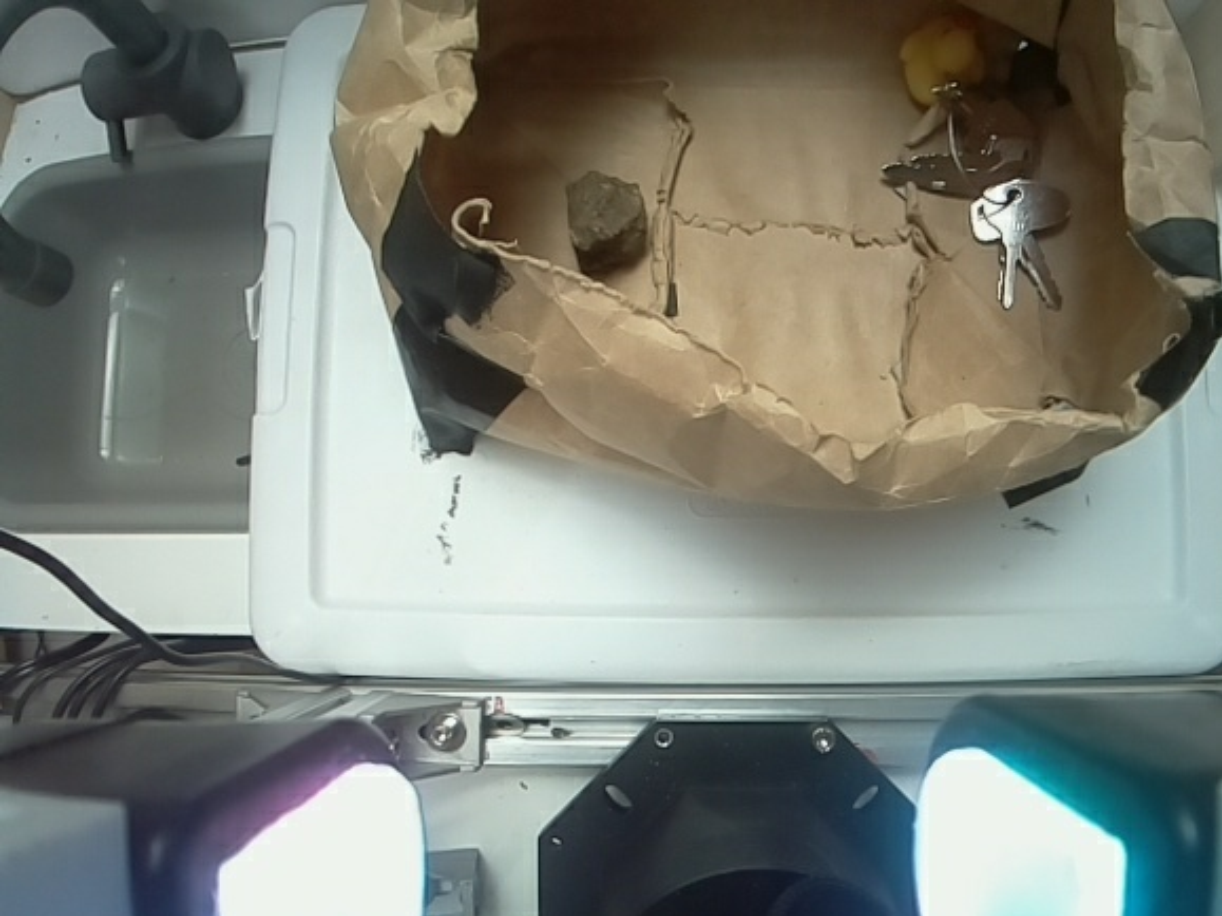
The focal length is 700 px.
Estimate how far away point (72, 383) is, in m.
0.311
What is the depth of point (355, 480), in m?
0.288
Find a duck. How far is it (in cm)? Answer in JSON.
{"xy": [944, 51], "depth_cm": 26.2}
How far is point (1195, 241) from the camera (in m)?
0.175
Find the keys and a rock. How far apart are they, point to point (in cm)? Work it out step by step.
Keys: at (1009, 220), depth ≈ 27.9 cm
Rock: at (608, 222), depth ≈ 26.1 cm
Gap in the image plane ≈ 16.5 cm
Depth gap = 27.9 - 26.1 = 1.8 cm
Straight-line distance = √(gap in the image plane² + depth gap²) = √(16.5² + 1.8²) = 16.6 cm
